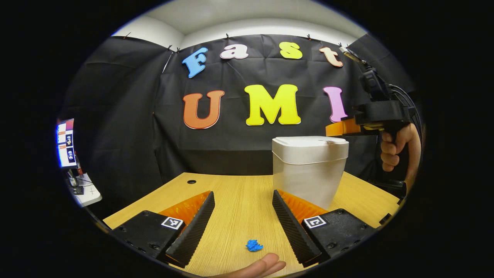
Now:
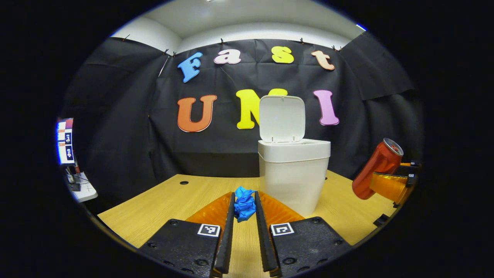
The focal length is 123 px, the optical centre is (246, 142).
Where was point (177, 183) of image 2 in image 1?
[184, 182]
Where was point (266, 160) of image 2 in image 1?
[285, 161]
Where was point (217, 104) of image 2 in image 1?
[225, 100]
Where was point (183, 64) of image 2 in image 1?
[188, 60]
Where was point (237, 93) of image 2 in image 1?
[246, 89]
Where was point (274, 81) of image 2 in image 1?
[283, 76]
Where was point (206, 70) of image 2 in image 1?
[212, 65]
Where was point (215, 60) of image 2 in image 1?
[221, 55]
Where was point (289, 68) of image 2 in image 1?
[298, 64]
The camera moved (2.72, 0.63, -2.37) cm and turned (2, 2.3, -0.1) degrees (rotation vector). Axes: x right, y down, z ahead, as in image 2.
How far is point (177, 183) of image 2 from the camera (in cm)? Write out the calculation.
In image 1: (184, 182)
Lens distortion: too large to triangulate
Depth ≈ 56.1 cm
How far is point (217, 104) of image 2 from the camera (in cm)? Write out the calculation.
In image 1: (225, 100)
Lens distortion: too large to triangulate
Depth ≈ 74.0 cm
